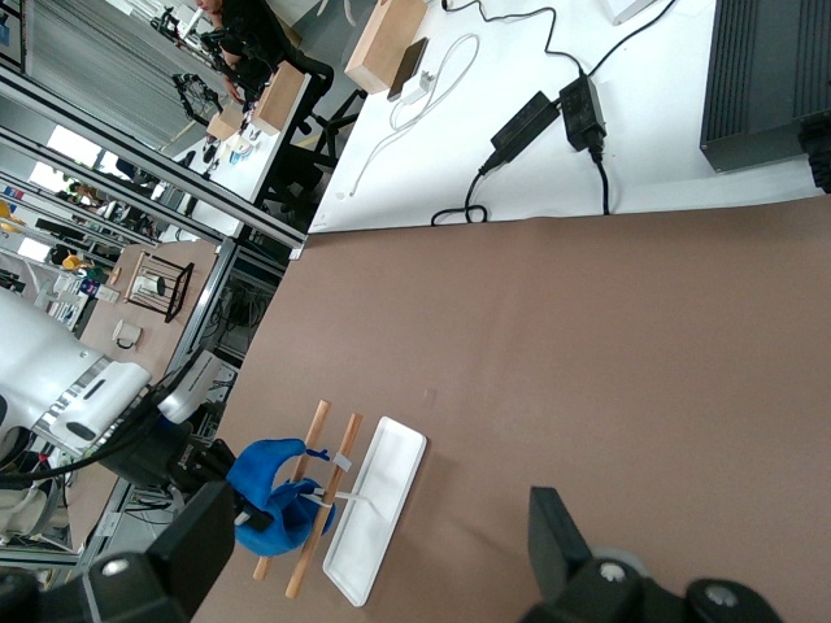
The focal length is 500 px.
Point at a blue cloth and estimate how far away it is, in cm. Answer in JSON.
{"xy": [252, 474], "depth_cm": 51.5}
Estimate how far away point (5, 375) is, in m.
0.439
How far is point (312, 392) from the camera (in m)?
0.969
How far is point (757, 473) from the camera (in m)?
0.408
